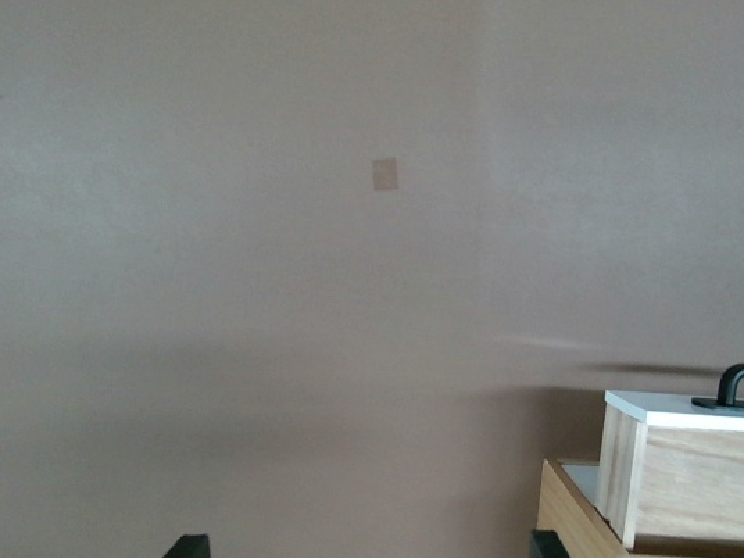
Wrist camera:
**Tell me how much farther the gripper must advance to line up with the spot at pixel (729, 478). Answer in millimetres.**
Around 239 millimeters

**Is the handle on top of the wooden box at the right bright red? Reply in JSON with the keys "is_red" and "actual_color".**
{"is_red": false, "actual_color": "black"}

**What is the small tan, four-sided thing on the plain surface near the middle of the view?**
It looks like a small patch or piece of tape, a bit darker than the surface around it.

**Which way should the end effector shift to line up with the spot at pixel (729, 478), left or right?**
Right

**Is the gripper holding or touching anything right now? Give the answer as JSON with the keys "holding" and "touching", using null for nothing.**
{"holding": null, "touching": null}

